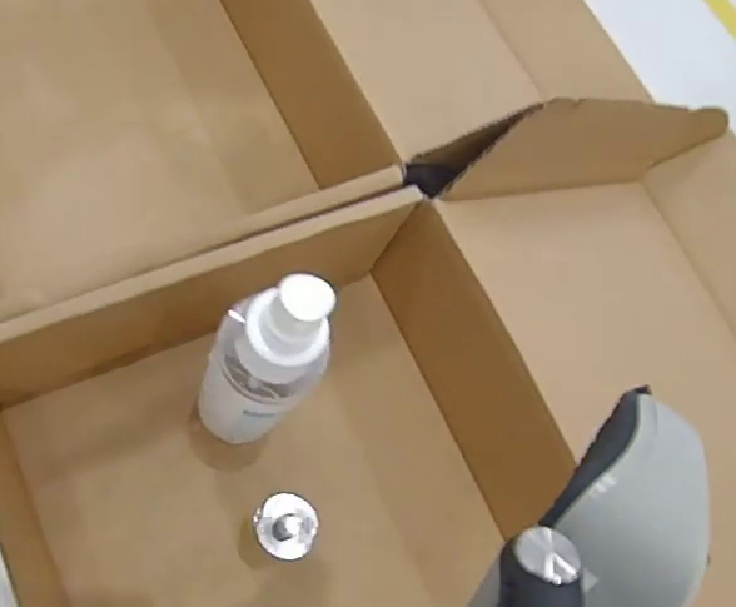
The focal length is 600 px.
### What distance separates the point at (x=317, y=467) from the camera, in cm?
28.6 cm

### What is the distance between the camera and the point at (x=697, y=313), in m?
0.388 m

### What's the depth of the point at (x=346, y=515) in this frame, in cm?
28.2 cm

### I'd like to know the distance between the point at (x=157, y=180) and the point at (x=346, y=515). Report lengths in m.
0.200 m

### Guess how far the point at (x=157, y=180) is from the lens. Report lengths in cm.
31.5 cm

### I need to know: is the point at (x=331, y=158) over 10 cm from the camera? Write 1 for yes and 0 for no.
1

